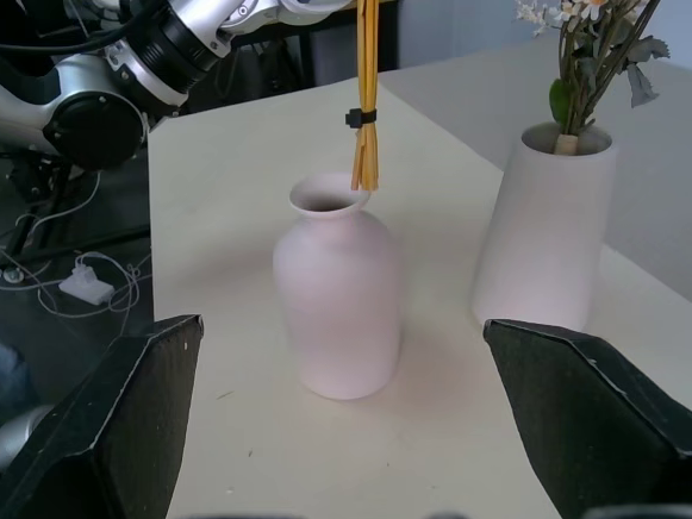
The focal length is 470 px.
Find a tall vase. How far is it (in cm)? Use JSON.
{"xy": [336, 262], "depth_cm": 24.8}
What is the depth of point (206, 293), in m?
0.413
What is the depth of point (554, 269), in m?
0.284
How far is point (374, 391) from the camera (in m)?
0.311
